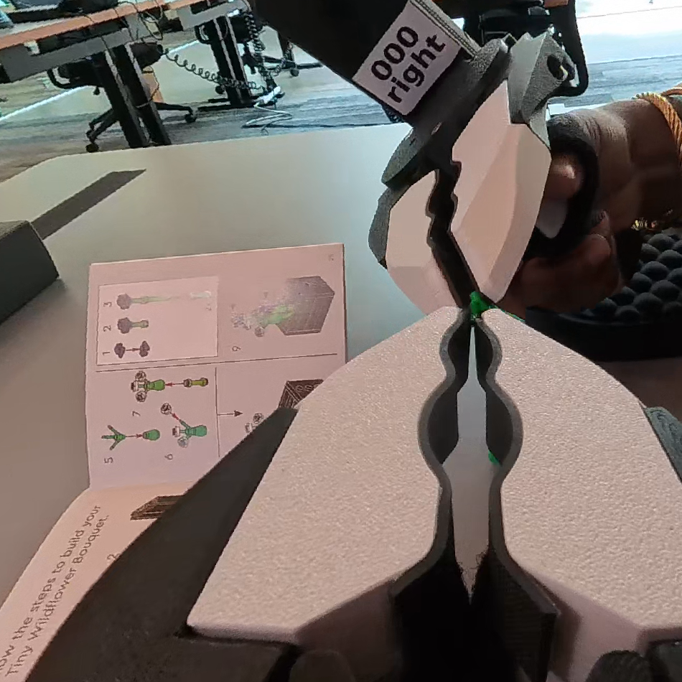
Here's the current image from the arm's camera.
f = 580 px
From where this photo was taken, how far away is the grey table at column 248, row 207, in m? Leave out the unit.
0.567
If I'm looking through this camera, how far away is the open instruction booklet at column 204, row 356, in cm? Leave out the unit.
27.6
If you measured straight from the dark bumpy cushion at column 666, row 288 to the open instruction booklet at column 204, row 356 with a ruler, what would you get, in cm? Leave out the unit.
22.8
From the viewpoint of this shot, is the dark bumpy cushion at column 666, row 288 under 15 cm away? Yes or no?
No
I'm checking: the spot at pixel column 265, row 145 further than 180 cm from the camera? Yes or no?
No
